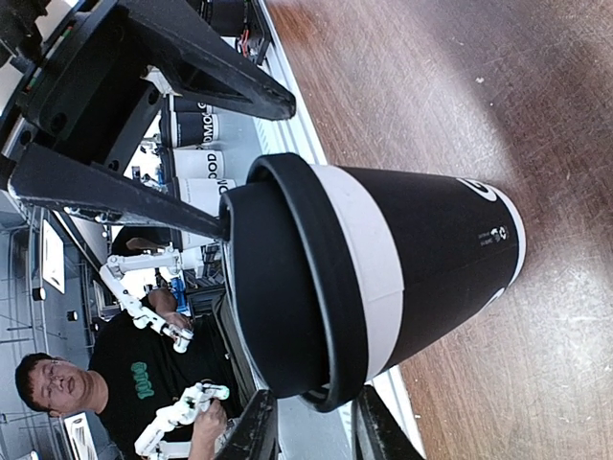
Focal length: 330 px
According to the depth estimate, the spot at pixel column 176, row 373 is 89.0 cm from the camera.
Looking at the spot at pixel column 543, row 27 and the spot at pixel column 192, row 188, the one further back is the spot at pixel column 192, row 188.
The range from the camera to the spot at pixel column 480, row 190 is 12.3 cm.
